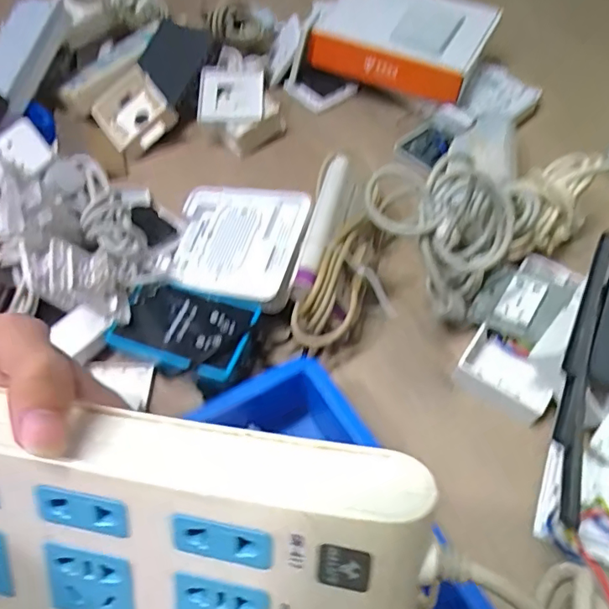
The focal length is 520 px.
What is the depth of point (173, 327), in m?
0.506
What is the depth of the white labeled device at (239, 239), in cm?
56.8
